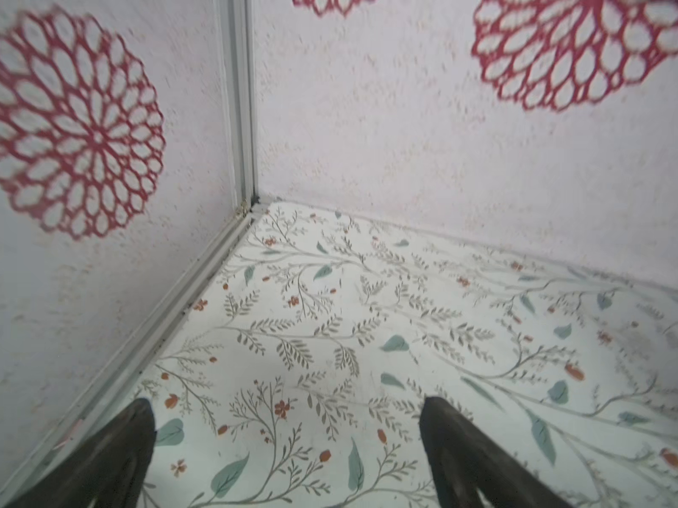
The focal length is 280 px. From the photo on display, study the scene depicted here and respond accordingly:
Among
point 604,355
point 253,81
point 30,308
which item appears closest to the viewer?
point 30,308

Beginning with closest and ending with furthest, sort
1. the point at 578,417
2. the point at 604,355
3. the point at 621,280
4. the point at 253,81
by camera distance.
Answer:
the point at 578,417 < the point at 604,355 < the point at 253,81 < the point at 621,280

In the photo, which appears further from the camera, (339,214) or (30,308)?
(339,214)

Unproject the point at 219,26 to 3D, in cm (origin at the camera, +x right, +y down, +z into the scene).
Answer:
(-15.7, -27.9, 34.8)

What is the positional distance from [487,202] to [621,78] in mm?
167

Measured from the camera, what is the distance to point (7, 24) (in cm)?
14.5

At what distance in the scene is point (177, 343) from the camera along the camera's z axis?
0.265 metres

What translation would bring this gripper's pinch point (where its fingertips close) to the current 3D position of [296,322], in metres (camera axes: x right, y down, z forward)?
(-0.032, 0.020, 0.216)

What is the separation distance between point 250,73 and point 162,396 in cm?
40.8

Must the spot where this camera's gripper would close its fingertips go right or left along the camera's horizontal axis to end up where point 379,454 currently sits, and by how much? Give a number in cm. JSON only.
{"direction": "right", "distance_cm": 4.6}

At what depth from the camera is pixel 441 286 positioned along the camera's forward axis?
0.385m

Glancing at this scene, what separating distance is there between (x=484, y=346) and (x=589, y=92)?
0.292 m

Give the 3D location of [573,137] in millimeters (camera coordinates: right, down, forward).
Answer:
(278, -133, 399)

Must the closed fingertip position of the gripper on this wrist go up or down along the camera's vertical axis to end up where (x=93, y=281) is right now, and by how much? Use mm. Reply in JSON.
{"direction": "up", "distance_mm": 24}

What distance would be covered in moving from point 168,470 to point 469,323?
0.336 m

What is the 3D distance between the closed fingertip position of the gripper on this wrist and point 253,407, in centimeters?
17.4

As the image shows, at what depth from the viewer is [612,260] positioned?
1.571 feet

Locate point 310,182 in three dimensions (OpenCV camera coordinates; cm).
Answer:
(-5.4, -11.7, 49.2)

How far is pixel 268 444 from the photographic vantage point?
0.729 ft

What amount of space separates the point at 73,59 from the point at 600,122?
0.540 m

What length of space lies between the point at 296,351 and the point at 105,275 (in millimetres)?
210

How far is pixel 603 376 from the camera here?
328 millimetres

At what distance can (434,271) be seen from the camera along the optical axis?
0.405 m

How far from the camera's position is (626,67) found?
0.355 meters

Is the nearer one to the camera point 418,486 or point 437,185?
point 418,486

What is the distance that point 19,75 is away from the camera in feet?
0.512

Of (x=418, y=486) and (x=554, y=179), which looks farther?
(x=554, y=179)
